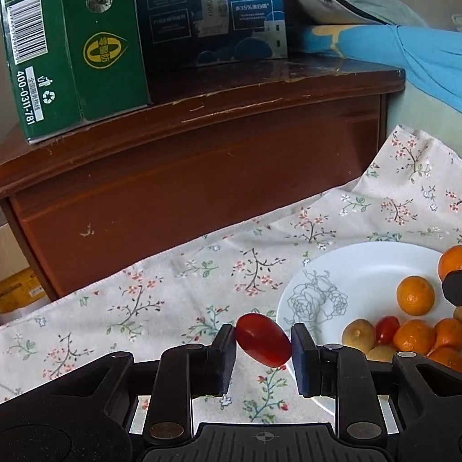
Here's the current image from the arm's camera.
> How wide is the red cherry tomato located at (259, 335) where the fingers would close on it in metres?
Roughly 0.02 m.
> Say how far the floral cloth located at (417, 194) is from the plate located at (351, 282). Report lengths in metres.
Approximately 0.18 m.
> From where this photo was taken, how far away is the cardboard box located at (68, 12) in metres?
0.18 m.
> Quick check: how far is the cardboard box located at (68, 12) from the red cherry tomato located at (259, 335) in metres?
~0.27 m
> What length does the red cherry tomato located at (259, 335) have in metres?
It comes to about 0.03 m.
